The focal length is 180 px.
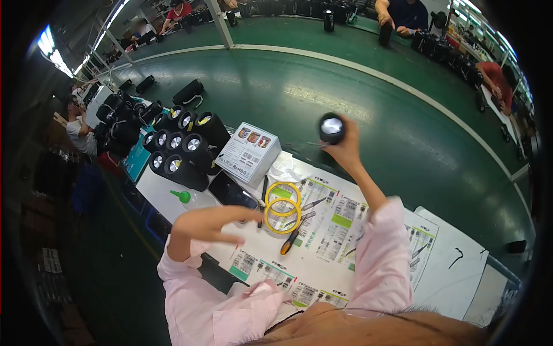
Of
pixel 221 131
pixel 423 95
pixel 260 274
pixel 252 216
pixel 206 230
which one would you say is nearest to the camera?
pixel 206 230

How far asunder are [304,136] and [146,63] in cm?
186.5

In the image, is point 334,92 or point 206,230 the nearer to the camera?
point 206,230

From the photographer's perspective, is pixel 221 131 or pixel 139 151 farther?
pixel 139 151

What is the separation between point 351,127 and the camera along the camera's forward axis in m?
0.362

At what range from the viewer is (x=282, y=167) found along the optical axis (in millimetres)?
488

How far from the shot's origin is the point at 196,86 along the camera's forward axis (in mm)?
678

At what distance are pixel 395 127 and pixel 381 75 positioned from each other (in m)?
0.315

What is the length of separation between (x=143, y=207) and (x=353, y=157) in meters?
1.367

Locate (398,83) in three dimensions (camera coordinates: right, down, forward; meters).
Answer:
(0.561, -0.420, 0.558)

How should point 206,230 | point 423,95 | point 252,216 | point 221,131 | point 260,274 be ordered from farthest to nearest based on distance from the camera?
point 423,95
point 221,131
point 260,274
point 252,216
point 206,230

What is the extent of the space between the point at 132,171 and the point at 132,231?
3.349 ft

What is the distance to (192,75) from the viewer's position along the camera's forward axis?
2.621 ft

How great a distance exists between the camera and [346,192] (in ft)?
1.458

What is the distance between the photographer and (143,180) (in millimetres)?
582

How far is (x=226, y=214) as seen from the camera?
0.265 m

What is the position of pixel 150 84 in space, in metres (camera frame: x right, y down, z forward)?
(-0.865, -0.654, 0.890)

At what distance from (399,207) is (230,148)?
1.461 ft

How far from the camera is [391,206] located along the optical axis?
0.310 metres

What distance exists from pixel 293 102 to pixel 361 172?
367 millimetres

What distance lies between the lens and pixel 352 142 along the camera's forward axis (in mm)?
365

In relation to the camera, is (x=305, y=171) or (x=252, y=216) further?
(x=305, y=171)

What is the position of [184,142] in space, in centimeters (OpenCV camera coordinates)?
(-22.6, -8.7, 40.2)
